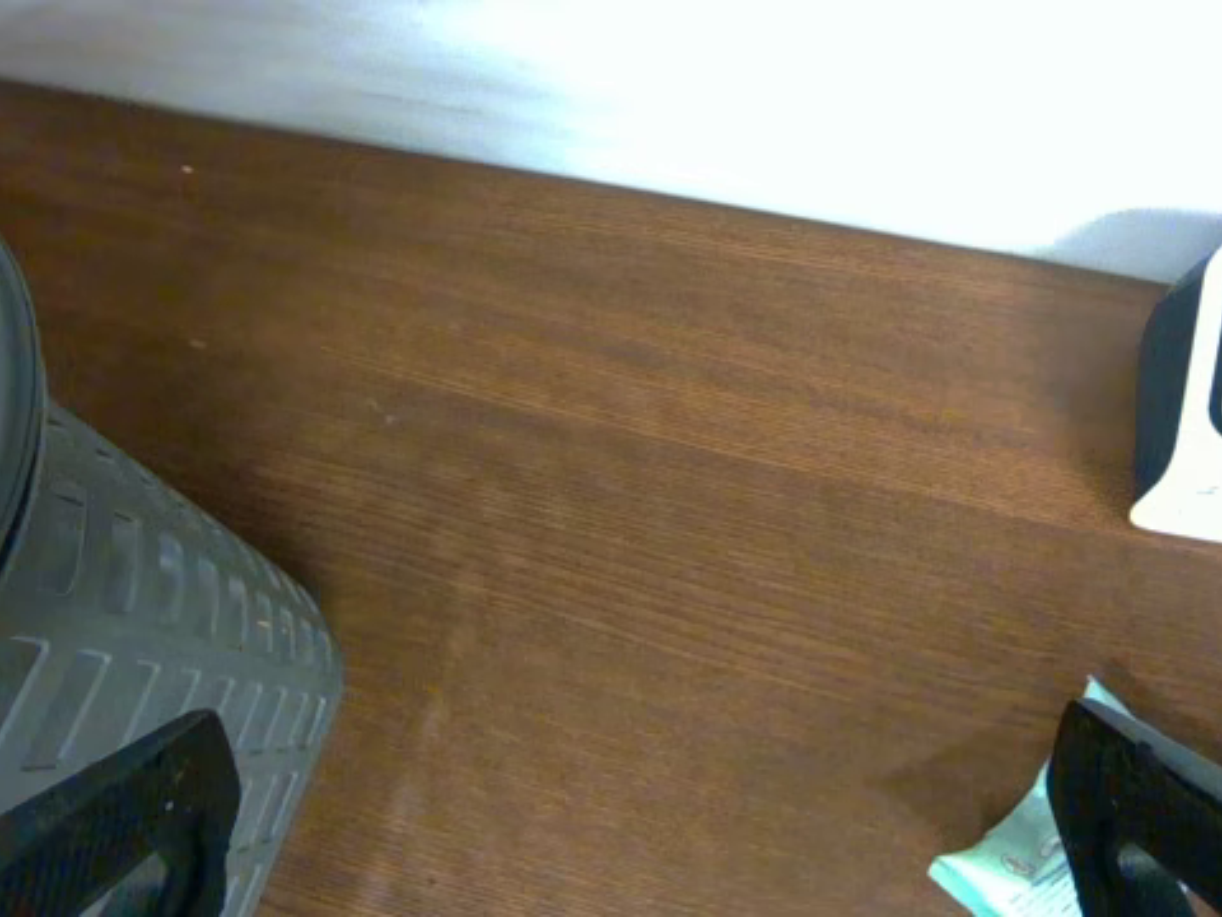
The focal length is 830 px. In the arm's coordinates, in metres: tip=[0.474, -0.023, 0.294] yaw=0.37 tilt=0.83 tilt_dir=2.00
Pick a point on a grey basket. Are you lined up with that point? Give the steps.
Grey basket: at (100, 620)
Where the gripper would land if lowered straight down: (683, 776)
Error right in the image ≈ -0.139 m
Error up in the image ≈ 0.032 m
Image right, in the arm's axes = (cos(yaw), sin(yaw)) = (cos(0.37), sin(0.37)) = (0.932, 0.362)
Image up, in the arm's axes = (-sin(yaw), cos(yaw)) = (-0.362, 0.932)
Move = error right × image right + error up × image up = -0.139 × (0.932, 0.362) + 0.032 × (-0.362, 0.932) = (-0.141, -0.020) m
Target = tip + move = (0.474, -0.023) + (-0.141, -0.020) = (0.333, -0.043) m
Distance to move = √((-0.141)² + (-0.020)²) = 0.142 m
Lined up (within 0.02 m)? 0.142 ≥ 0.02, so no
